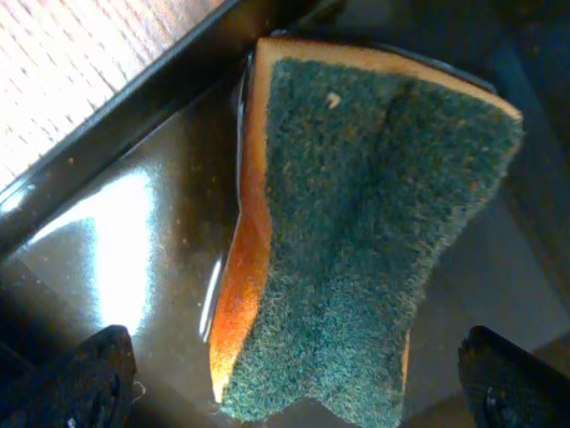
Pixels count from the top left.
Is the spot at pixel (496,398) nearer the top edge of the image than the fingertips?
No.
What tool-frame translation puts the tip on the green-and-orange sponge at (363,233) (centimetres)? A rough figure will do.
2 cm right, 3 cm up and 0 cm forward.
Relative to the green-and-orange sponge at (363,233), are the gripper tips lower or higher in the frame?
Lower.
